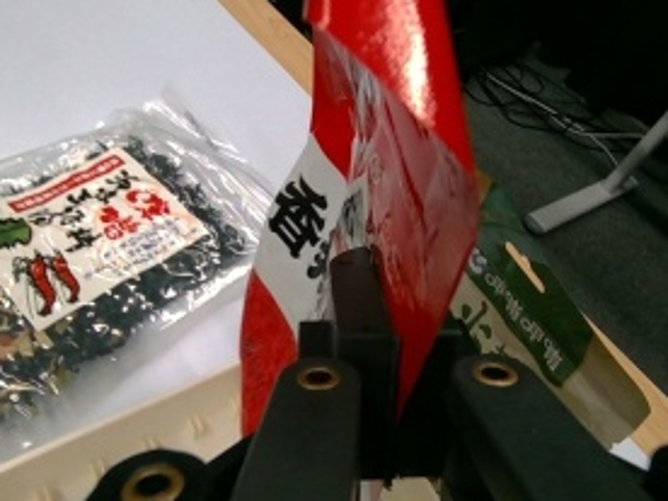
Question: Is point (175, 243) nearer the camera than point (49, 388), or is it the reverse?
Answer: point (49, 388)

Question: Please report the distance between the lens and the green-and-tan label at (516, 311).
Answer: about 215 mm

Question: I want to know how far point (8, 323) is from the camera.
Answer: about 279 mm

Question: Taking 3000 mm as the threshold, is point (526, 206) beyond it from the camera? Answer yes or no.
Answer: no

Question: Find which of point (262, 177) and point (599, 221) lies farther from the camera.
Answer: point (599, 221)

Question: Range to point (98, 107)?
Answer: about 425 mm

